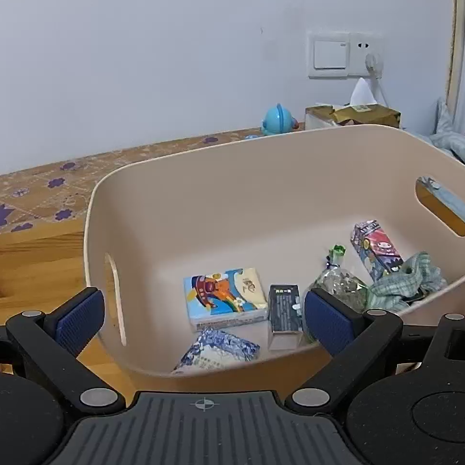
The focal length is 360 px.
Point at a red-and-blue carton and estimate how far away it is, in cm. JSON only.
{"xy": [374, 247], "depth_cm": 31.9}
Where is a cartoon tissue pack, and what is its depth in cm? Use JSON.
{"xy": [223, 293], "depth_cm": 29.4}
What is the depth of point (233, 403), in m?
0.060
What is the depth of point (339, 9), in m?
0.556
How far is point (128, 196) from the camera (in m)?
0.301
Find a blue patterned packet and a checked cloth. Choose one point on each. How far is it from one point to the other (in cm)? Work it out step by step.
Blue patterned packet: at (221, 349), depth ≈ 24.6 cm
Checked cloth: at (406, 283), depth ≈ 24.4 cm
Offset in the image plane ≈ 15.1 cm
Depth offset = 24.6 - 24.4 = 0.2 cm
Distance = √(offset in the image plane² + depth offset²) = √(15.1² + 0.2²) = 15.1 cm
